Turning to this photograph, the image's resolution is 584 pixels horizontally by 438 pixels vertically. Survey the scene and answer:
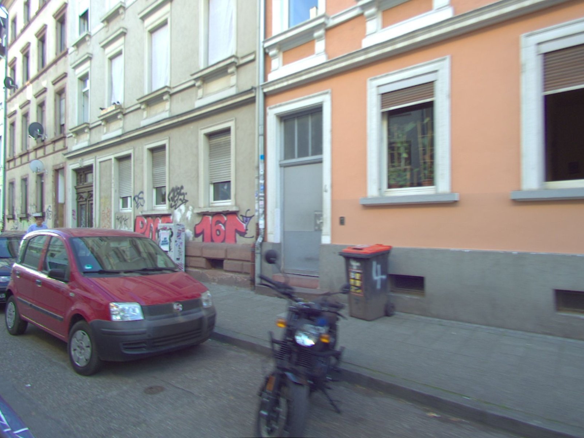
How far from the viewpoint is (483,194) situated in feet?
16.8

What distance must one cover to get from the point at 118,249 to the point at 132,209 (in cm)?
638

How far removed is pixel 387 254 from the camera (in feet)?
17.9

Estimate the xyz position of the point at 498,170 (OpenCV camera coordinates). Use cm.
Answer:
(279, -63, 502)

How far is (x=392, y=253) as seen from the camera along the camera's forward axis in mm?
5562

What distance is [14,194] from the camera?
20.3 meters

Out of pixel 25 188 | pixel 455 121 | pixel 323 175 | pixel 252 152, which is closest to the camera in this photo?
pixel 455 121

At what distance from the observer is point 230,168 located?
8.69 m

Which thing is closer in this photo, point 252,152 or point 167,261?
point 167,261

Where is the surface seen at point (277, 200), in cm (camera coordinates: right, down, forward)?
(-30, -37, 759)

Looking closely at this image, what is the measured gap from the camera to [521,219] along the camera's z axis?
4847mm

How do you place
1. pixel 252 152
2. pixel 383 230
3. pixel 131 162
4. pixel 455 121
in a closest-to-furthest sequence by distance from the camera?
pixel 455 121 → pixel 383 230 → pixel 252 152 → pixel 131 162

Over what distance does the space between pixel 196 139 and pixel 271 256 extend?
12.6 ft

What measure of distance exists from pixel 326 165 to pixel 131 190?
24.0ft

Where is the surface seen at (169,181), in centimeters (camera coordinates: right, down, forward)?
(-339, -100, 999)

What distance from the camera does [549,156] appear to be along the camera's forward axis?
15.5 ft

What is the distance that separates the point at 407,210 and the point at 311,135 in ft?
8.16

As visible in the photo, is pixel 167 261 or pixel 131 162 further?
pixel 131 162

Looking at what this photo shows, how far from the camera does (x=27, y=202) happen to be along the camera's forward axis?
1828 cm

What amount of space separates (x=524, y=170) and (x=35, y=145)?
2053 cm

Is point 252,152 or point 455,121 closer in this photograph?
point 455,121

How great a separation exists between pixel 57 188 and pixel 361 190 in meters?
15.1

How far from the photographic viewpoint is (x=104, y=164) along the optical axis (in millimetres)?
12680
